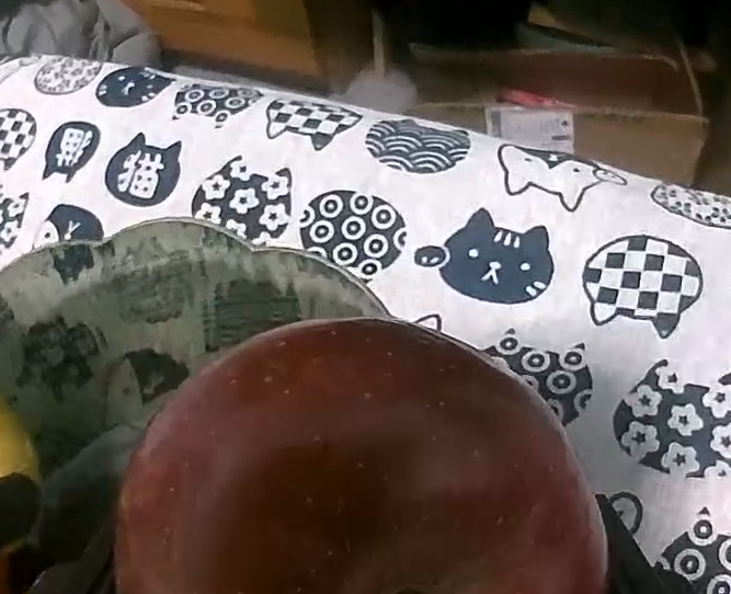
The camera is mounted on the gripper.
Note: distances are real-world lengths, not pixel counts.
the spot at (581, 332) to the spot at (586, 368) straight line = 1.3 centimeters.
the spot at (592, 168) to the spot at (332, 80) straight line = 60.1 centimeters.
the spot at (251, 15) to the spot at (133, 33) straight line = 17.9 centimeters.
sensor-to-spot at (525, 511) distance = 8.2 centimeters.
